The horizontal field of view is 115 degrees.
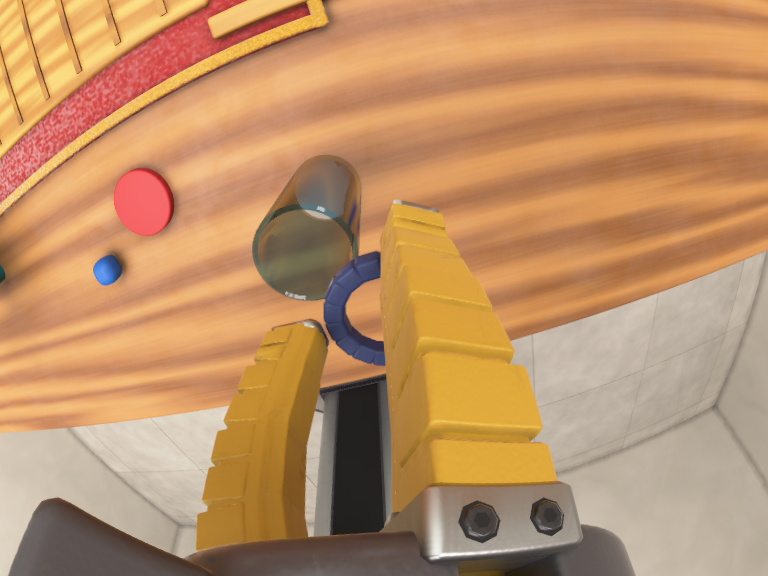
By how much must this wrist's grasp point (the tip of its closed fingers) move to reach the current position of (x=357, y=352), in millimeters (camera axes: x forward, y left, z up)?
(8, 10, -13)

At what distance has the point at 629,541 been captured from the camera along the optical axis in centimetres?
145.0

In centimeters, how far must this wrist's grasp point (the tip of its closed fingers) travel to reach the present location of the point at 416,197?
17.4

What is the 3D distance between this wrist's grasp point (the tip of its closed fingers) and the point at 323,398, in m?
1.060

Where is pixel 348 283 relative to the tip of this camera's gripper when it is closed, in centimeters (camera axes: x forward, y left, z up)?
(-0.7, 1.2, 1.4)

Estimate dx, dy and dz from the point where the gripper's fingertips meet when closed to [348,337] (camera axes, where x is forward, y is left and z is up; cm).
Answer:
(0.4, 1.3, -0.7)

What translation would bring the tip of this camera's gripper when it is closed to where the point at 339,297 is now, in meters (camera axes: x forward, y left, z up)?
(-0.004, 0.015, 0.009)

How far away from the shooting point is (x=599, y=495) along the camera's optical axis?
1.754 metres

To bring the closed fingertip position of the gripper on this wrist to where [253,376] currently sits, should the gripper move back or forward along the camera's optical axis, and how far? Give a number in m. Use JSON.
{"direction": "back", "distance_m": 0.021}

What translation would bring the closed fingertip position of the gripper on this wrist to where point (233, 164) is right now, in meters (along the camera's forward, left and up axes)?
(0.129, 0.115, 0.107)

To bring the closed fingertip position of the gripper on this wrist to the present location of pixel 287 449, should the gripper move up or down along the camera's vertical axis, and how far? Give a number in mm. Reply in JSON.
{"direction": "down", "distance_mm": 31}

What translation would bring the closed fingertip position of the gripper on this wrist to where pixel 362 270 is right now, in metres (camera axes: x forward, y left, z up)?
(-0.009, 0.007, 0.018)

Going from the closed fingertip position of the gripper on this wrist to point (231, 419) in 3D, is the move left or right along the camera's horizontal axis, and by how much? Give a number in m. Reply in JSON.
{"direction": "left", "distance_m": 0.046}

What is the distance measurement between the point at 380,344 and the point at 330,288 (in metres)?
0.033

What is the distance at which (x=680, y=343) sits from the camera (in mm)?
1486

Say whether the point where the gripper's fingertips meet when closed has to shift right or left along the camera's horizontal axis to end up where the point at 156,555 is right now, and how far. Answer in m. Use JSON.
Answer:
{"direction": "left", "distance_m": 0.022}

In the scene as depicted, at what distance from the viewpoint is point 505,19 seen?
0.219 m

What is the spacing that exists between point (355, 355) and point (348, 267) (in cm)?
3.8

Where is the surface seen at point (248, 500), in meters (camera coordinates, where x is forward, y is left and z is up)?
(0.080, 0.033, -0.052)
